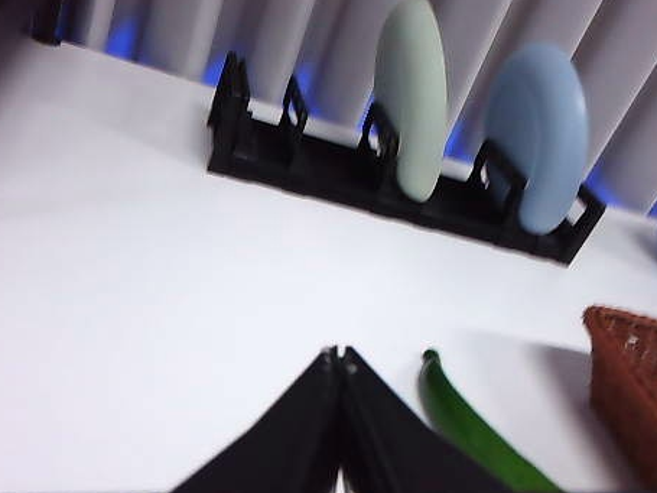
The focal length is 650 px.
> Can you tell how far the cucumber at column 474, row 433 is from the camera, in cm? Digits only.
37.8
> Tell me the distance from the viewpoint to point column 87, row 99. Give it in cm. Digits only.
61.8
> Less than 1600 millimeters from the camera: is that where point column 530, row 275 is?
Yes.
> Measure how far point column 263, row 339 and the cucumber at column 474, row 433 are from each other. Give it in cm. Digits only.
14.4
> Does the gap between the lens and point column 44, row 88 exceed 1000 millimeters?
No.
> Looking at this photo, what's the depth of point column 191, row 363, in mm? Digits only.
386
